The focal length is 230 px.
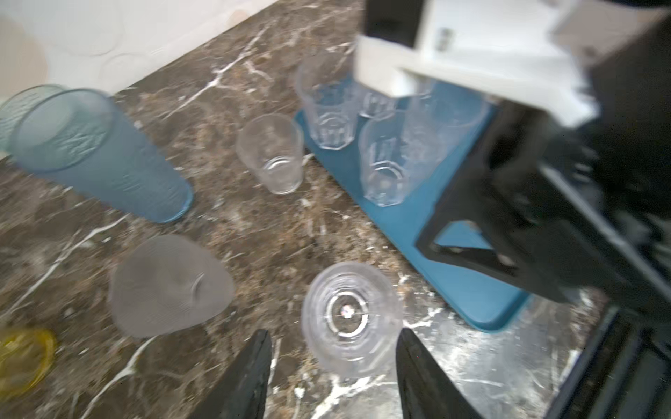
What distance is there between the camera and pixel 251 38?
0.44 m

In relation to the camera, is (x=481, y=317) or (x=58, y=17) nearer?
(x=481, y=317)

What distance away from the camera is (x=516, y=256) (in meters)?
0.10

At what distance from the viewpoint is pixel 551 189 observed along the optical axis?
0.215 ft

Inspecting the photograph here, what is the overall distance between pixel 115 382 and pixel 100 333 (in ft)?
0.18

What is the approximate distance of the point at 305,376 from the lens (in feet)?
0.84

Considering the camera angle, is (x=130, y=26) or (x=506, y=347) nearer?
(x=506, y=347)

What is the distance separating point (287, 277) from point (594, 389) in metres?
0.36

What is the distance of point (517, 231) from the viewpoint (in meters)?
0.09

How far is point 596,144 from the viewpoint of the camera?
0.236 ft

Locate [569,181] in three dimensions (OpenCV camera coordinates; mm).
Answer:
(66, -7, 66)

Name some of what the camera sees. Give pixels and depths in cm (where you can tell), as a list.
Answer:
- dark teal rectangular tray (454,276): 28.8 cm
- marble bench (253,235): 31.0 cm
- clear faceted tumbler (350,320)

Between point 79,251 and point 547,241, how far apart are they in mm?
459

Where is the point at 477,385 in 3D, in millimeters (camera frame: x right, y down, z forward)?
(156, 179, 253)

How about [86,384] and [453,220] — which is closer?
[453,220]

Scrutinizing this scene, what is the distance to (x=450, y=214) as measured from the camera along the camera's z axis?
11.1 cm

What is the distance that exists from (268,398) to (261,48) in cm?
50.5

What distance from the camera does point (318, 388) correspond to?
252 mm
